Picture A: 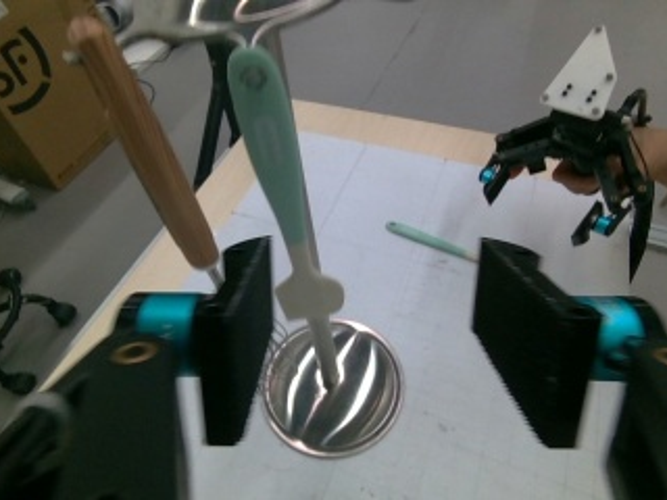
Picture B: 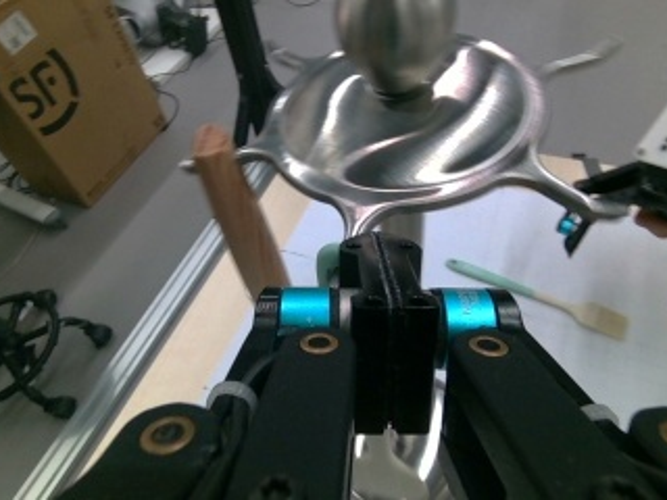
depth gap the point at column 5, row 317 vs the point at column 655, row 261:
719 mm.
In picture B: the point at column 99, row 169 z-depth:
1628 mm.
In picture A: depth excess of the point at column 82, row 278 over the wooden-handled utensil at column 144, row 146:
1198 mm.
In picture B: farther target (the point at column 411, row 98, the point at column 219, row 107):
The point at column 219, row 107.
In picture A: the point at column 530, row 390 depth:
84 mm.
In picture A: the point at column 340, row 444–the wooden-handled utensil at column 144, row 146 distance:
350 mm.
